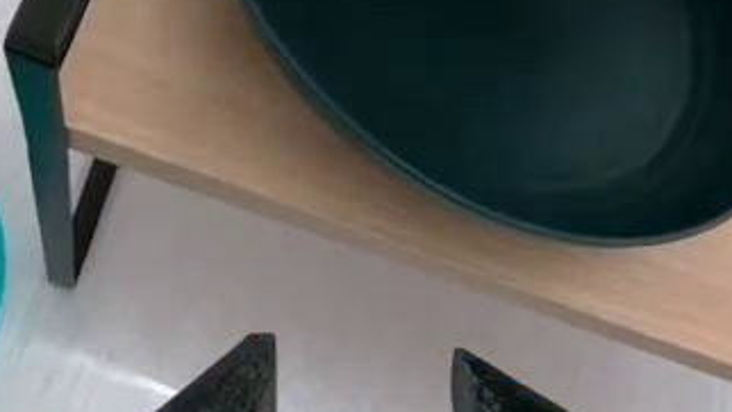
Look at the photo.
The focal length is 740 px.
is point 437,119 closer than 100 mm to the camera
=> no
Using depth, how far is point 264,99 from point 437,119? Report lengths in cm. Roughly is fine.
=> approximately 5 cm
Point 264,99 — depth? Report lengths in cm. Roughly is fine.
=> approximately 19 cm
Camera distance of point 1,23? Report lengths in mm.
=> approximately 316 mm
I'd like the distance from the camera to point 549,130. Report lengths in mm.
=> approximately 211 mm
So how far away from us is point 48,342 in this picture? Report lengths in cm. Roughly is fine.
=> approximately 28 cm
